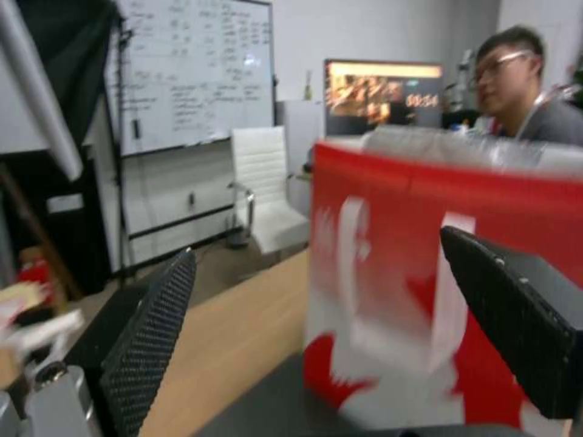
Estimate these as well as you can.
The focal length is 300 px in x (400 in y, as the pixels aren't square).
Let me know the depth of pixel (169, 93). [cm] 226.1 cm
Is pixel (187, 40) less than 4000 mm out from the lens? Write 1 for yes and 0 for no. 1
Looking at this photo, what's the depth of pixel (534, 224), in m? 0.221 m
